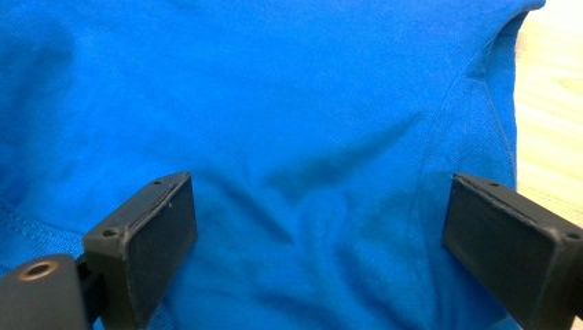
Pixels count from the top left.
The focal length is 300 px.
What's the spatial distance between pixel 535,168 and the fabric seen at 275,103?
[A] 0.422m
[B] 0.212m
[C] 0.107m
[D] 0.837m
C
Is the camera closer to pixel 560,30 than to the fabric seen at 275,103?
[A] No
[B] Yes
A
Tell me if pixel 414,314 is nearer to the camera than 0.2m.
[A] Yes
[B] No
A
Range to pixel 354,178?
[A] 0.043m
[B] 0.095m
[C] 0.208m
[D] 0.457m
B
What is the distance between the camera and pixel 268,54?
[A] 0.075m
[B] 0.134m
B
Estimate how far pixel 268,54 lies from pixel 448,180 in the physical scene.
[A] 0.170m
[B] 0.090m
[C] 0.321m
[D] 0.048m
B
